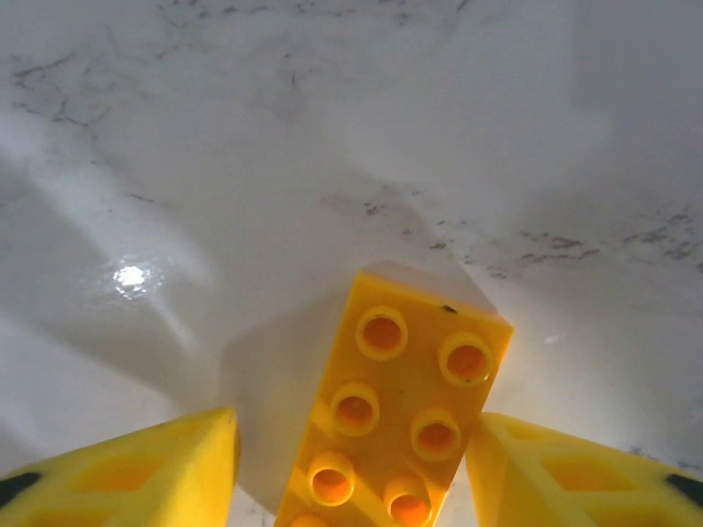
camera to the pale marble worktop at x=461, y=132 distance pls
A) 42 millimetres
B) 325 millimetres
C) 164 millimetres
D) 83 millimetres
D
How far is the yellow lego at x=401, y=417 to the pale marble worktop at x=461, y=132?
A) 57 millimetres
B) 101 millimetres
A
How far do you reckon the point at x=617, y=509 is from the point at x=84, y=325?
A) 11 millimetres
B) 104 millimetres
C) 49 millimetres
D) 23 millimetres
B
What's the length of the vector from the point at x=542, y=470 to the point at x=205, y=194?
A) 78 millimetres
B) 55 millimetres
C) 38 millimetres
A
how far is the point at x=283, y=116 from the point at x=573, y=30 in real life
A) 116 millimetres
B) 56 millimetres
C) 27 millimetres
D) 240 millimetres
B
